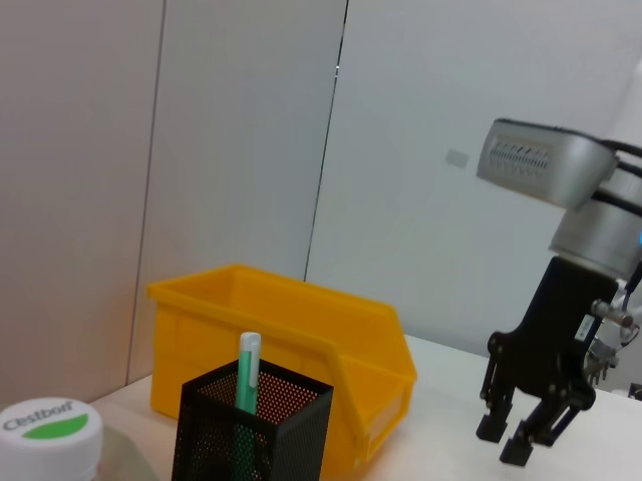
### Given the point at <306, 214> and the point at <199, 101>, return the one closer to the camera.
Should be the point at <199, 101>.

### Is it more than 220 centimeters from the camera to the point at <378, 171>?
No

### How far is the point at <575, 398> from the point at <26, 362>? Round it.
~41 centimeters

